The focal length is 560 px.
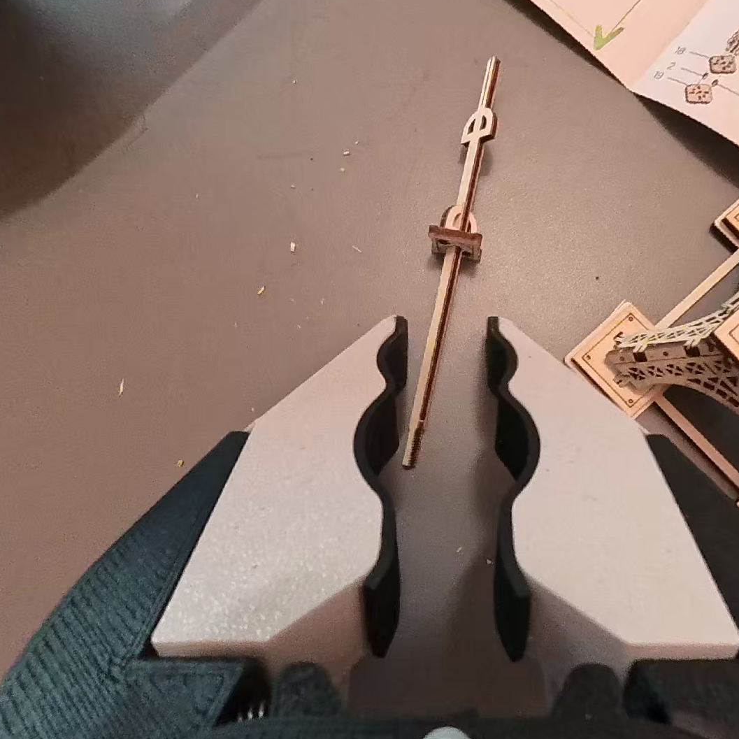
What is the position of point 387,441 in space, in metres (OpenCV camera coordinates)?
(0.005, 0.014, 0.109)

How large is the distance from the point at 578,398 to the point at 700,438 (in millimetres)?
68

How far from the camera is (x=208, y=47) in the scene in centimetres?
19.0

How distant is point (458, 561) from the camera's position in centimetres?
14.9

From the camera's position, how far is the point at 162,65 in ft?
0.629

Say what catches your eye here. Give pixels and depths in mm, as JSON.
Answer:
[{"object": "thin wooden spire rod", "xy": [448, 267], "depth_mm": 157}]

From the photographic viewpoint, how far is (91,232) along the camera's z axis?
0.610ft

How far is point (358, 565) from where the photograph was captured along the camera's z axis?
0.238ft

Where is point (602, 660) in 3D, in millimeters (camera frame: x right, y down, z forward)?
(27, 33, 61)

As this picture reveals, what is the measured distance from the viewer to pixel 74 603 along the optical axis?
0.238 feet

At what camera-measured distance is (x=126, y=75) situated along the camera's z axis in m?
0.193

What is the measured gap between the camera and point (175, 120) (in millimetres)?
188
